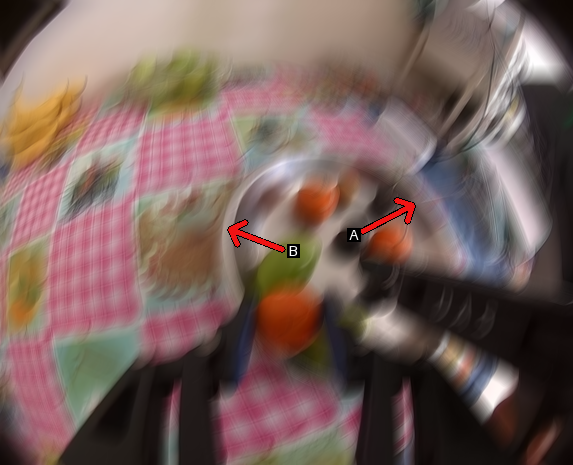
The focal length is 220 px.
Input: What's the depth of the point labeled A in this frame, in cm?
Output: 22.3 cm
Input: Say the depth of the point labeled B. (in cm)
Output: 15.3 cm
